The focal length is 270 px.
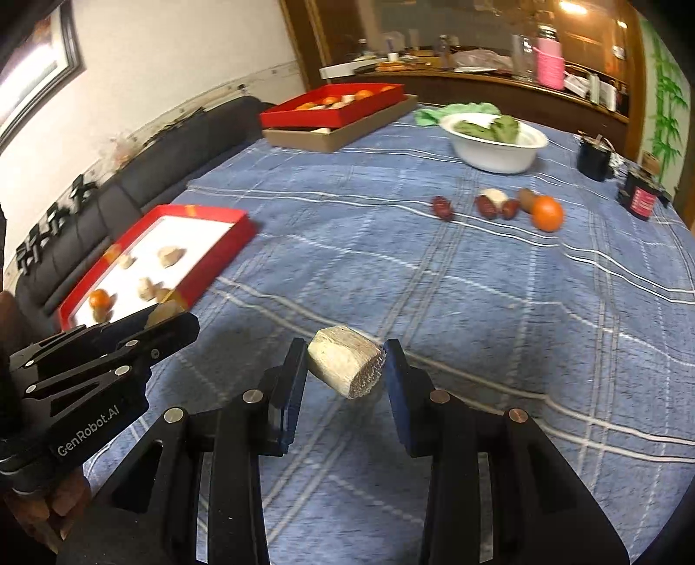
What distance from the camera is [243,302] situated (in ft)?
0.704

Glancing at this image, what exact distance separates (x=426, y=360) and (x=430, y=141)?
1.176ft

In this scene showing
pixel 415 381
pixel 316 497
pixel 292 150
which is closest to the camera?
pixel 415 381

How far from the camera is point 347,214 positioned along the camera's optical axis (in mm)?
268

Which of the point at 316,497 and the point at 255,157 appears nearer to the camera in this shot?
the point at 316,497

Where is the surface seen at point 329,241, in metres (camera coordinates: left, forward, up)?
(0.014, 0.243, 0.038)

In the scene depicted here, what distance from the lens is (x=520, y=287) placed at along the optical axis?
16.6cm

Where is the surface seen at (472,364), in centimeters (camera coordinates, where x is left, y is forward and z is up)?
(-7.6, 14.0, -4.8)

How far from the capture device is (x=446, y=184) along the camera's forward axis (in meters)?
0.273

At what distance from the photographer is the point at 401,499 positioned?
9.9cm

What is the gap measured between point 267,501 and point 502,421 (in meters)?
0.128

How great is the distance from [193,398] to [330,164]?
343 millimetres

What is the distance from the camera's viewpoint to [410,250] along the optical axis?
21.5cm

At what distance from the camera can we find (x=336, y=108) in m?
0.382

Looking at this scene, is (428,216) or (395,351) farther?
(428,216)

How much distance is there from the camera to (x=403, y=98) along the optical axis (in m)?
0.476

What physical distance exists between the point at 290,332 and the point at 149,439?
13.6 cm

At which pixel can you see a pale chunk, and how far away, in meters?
(345, 367), 0.106 meters
